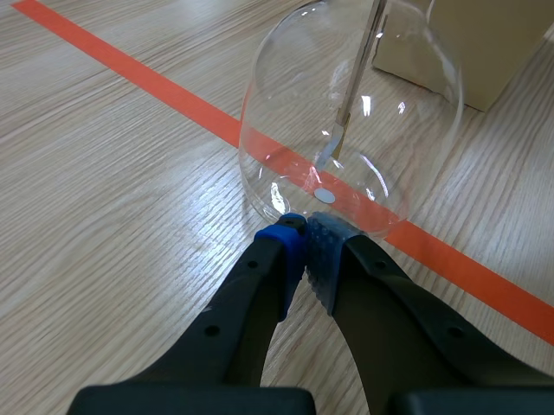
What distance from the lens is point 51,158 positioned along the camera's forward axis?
191 millimetres

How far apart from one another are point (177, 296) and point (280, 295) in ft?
0.213

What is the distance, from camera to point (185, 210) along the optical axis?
0.178 m

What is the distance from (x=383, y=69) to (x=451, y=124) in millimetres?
74

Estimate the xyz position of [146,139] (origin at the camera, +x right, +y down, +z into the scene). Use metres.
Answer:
(-0.080, -0.046, 0.205)

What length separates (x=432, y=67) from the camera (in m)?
0.253

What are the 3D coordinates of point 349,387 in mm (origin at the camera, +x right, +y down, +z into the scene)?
(28, 70, 136)

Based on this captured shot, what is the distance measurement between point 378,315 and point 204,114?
0.180 meters

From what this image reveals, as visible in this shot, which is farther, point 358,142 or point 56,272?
point 358,142

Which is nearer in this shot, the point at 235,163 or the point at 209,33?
the point at 235,163

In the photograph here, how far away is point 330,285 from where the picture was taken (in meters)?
0.110

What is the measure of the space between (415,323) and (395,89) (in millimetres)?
232

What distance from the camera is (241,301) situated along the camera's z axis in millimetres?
76

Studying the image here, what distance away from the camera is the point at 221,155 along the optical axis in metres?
0.202

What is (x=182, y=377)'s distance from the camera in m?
0.056

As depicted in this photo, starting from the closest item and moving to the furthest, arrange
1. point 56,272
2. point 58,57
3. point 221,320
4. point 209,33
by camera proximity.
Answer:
point 221,320
point 56,272
point 58,57
point 209,33

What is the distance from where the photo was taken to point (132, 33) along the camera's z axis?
273mm

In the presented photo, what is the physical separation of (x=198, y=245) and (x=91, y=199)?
0.211 feet

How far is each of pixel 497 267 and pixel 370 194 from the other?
75 millimetres

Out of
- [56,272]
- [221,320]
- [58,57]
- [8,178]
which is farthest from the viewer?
[58,57]

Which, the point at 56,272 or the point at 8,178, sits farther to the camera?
the point at 8,178

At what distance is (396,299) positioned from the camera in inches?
3.04

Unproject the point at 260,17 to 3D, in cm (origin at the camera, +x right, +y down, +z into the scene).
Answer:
(-1.8, -17.6, 30.2)
